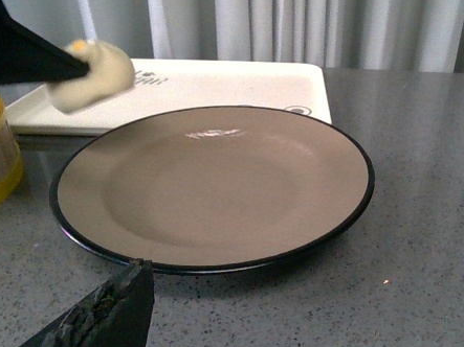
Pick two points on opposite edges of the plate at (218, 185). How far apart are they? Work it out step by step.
True size ~ 21.4 cm
Edges: (50, 197), (374, 182)
Size in pixels = sqrt((374 - 50)**2 + (197 - 182)**2) = 324 px
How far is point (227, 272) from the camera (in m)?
0.213
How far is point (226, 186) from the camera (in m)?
0.350
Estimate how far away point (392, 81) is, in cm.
66.7
